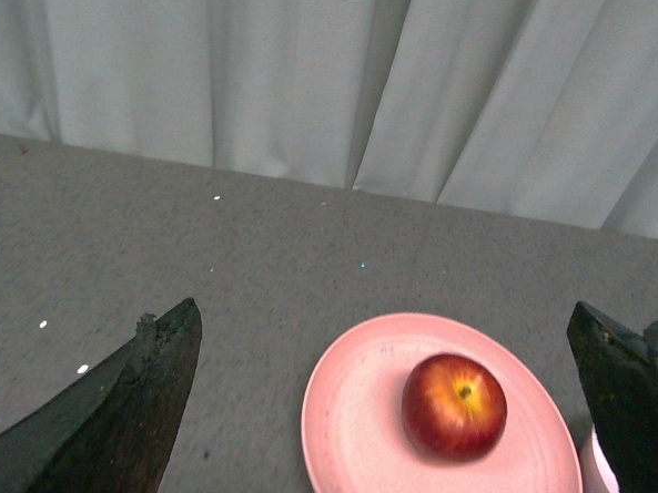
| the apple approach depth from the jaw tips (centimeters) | 13.3 |
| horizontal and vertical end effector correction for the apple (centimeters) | right by 7.4, down by 20.4 |
